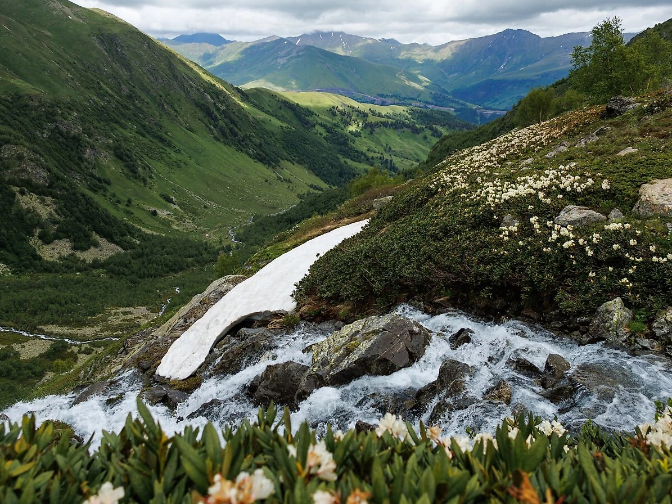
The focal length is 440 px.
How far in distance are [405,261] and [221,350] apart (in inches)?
331

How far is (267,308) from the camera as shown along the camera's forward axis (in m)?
21.1

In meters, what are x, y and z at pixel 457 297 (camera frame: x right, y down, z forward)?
(4.43, 1.58, 16.28)

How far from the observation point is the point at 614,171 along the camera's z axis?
18.7 m

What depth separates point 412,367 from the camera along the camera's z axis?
43.3 ft

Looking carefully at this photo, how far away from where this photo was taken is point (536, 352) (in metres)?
12.7

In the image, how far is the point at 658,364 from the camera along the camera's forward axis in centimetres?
1115

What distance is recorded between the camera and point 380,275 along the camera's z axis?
60.4ft

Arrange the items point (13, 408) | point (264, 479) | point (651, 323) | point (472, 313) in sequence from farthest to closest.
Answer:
point (13, 408) → point (472, 313) → point (651, 323) → point (264, 479)

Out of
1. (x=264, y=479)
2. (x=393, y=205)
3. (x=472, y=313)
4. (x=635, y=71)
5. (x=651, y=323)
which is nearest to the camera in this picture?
(x=264, y=479)

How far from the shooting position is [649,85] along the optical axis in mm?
42071

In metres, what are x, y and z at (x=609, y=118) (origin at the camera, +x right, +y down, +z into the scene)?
(18.24, -9.00, 28.76)

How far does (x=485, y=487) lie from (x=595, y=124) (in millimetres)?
30831

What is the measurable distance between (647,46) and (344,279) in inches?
2140

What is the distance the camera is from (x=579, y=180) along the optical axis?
1858cm

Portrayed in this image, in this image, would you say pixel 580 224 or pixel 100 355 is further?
pixel 100 355

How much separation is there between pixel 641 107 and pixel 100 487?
33146mm

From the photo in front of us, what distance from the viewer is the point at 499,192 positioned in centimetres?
1939

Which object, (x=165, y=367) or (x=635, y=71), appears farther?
(x=635, y=71)

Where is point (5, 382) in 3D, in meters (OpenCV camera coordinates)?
(-51.97, 20.15, 69.81)

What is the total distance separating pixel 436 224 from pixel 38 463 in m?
17.3

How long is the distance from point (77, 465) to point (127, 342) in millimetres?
29942

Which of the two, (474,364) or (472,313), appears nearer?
(474,364)
